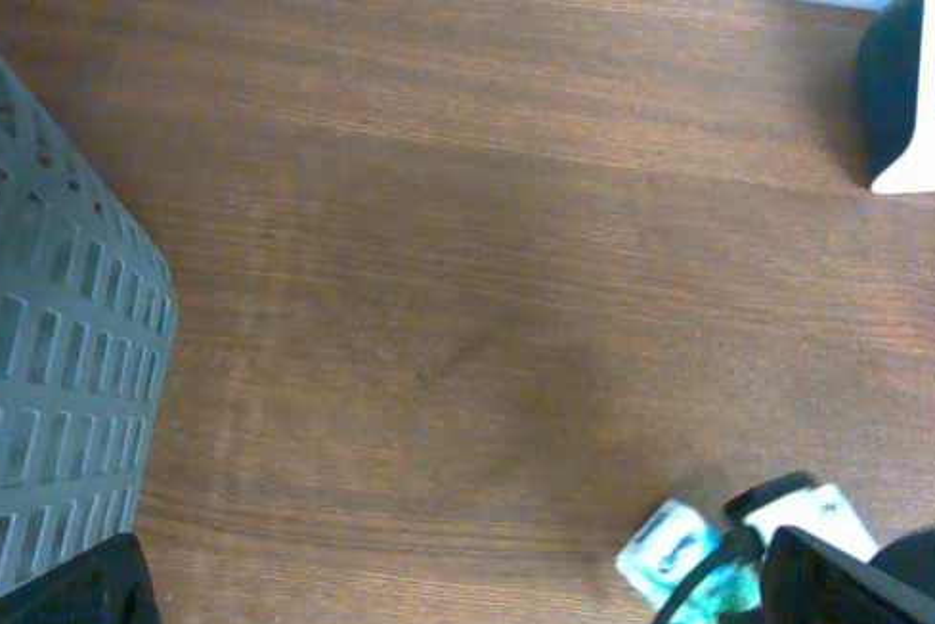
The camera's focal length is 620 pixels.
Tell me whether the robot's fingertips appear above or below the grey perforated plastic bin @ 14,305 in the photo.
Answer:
below
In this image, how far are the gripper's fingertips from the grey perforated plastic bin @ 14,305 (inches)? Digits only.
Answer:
7.9
